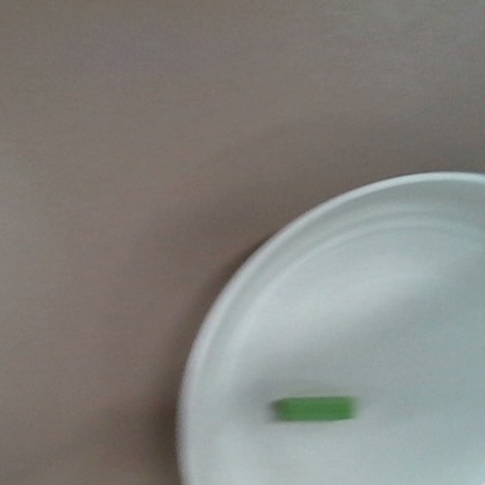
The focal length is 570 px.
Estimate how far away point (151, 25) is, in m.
0.219
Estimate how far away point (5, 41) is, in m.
0.218
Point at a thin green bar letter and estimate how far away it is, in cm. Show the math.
Position in the image: (316, 408)
Edge pixels: (270, 409), (357, 409)
Apparent size = 357 - 270 = 87 px
Actual size: about 3.7 cm
Depth = focal length * actual size / apparent size = 570 * 3.7 / 87 = 24.2 cm
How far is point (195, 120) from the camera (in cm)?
22.6
